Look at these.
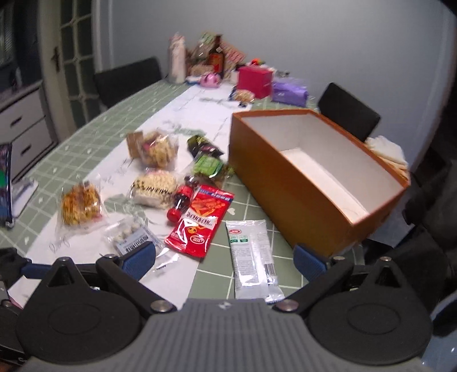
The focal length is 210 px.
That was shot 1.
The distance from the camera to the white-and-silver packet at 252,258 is 28.6 cm.
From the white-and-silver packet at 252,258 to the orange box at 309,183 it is 12.6 cm.
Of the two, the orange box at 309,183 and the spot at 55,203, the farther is the spot at 55,203.
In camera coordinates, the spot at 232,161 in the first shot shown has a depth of 44.3 cm.
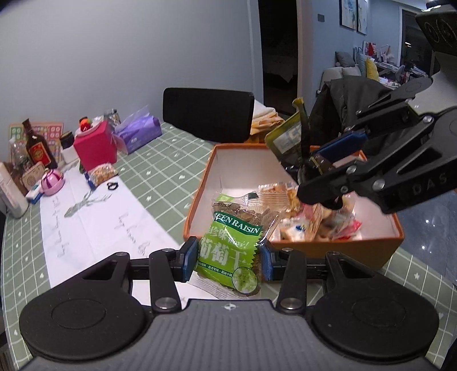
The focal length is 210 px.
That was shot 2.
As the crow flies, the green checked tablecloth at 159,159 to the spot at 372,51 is 453.3 cm.
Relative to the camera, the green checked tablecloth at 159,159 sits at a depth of 60.5 cm.
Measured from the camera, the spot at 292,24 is 210.1 cm away.
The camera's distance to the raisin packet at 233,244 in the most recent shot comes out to 13.8 cm.
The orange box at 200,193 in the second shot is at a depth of 31.7 cm.
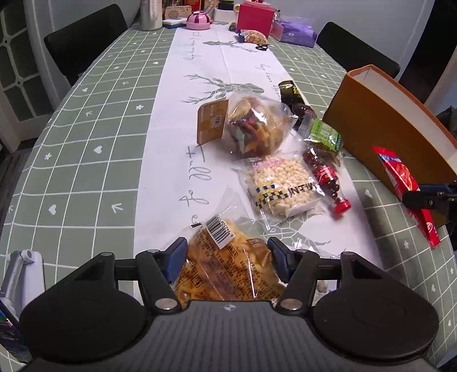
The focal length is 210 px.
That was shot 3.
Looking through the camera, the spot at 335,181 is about 25.0 cm away.
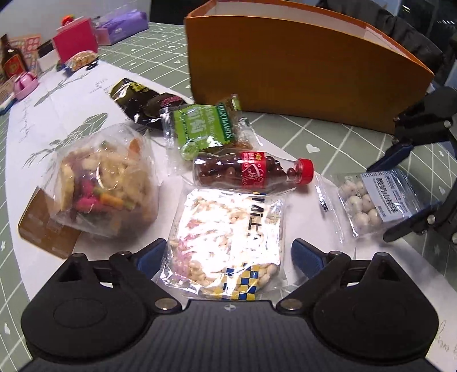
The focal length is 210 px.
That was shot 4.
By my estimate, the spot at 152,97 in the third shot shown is 33.6 cm from the camera.
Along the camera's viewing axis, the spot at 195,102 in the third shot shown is 33.9 cm out.
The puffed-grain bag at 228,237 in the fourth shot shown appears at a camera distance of 13.5 cm.
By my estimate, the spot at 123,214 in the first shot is 33.6 cm from the camera.
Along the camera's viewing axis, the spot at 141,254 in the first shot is 10.5 cm out.
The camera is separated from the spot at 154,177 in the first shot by 38.0 cm.
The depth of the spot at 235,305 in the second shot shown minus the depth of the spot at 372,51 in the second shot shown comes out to -270.2 cm.
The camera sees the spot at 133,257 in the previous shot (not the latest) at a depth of 19.5 cm.
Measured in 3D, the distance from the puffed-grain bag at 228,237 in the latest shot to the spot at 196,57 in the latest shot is 17.6 cm.
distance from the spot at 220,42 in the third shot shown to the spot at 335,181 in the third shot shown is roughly 53.4 cm
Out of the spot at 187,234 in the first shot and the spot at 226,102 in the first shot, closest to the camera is the spot at 187,234 in the first shot.
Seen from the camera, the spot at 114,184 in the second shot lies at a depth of 53.3 cm.
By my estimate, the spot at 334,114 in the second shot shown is 71.8 cm from the camera.
